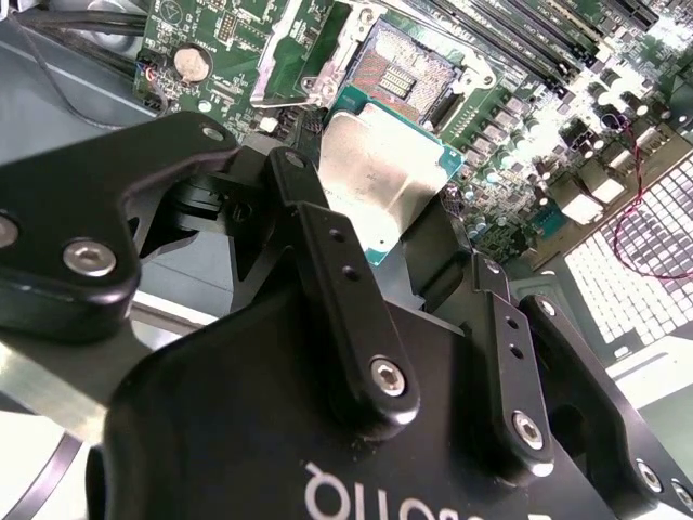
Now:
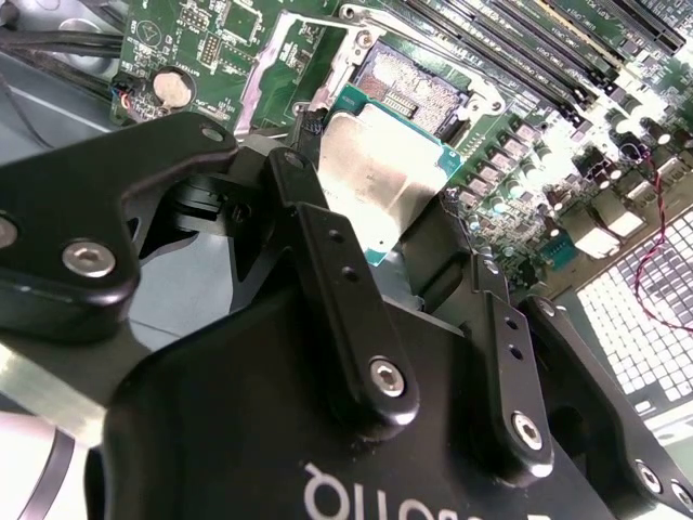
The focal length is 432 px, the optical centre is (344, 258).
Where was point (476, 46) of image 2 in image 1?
[469, 23]
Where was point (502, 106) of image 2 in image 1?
[494, 80]
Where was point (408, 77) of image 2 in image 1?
[407, 53]
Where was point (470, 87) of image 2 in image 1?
[464, 62]
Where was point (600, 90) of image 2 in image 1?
[582, 63]
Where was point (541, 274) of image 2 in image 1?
[532, 243]
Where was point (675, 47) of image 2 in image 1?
[648, 23]
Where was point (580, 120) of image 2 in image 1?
[564, 92]
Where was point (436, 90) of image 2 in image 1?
[433, 65]
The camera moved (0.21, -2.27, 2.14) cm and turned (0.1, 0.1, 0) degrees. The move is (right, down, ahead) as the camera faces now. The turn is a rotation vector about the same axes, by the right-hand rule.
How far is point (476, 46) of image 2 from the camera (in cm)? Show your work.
Same point in image 1: (469, 23)
Lens distortion: small
Without the rotation = (469, 23) rotated by (-0.1, -0.1, 0) degrees = (468, 24)
Disparity in y = 24 - 46 = -22 px
Pixels from centre = 24 - 258 = -234 px
Depth = (focal length × move down - pixels from centre × move ahead) / disparity = (432 × (-2.27) - (-234) × 2.14) / (-22) = (-980.64 - (-500.76)) / (-22) = -479.88 / (-22) = 21.8 cm
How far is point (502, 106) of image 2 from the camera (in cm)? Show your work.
Same point in image 1: (494, 80)
Lens distortion: small
Without the rotation = (494, 80) rotated by (-0.1, -0.1, 0) degrees = (493, 81)
Disparity in y = 81 - 106 = -25 px
Pixels from centre = 81 - 258 = -177 px
Depth = (focal length × move down - pixels from centre × move ahead) / disparity = (432 × (-2.27) - (-177) × 2.14) / (-25) = (-980.64 - (-378.78)) / (-25) = -601.86 / (-25) = 24.1 cm
